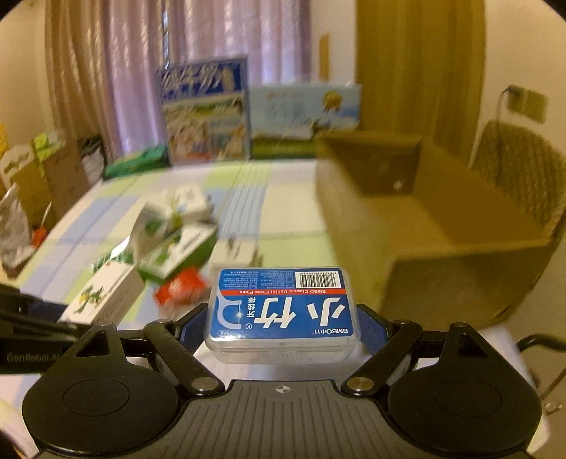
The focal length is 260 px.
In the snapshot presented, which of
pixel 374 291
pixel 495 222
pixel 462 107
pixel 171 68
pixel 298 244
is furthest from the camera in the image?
pixel 462 107

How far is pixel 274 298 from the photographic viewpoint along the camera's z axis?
13.1 centimetres

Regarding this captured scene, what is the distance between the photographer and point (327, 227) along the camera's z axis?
1.295 ft

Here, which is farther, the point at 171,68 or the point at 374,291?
the point at 171,68

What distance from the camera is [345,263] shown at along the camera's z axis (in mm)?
294

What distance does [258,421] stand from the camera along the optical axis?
0.045m

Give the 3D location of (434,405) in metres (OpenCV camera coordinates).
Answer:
(0.034, 0.036, 0.044)

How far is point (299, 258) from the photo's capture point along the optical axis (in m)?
0.365

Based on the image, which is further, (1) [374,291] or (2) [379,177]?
(2) [379,177]

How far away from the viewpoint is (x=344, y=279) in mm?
139

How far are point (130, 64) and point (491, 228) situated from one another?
181.8 cm

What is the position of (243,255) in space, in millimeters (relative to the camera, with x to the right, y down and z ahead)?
(-48, 15, 331)

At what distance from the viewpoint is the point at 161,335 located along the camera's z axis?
8.0cm

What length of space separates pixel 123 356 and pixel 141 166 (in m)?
0.712

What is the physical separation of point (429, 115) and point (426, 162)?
0.449 m

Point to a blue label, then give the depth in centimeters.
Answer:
(283, 310), 12.6 centimeters

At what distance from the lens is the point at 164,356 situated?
0.067 meters

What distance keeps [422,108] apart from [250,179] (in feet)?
2.015
